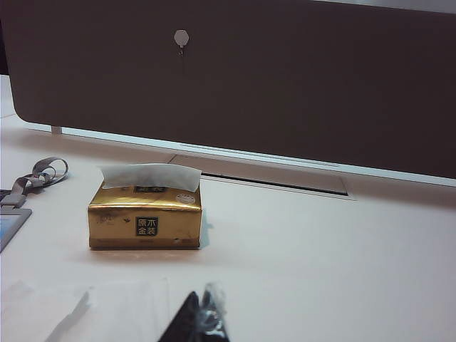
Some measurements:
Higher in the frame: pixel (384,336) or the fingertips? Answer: the fingertips
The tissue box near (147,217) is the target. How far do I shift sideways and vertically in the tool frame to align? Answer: left: 3.9 inches / down: 6.9 inches
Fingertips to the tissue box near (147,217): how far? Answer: 12.4 inches
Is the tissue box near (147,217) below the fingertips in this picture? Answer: no
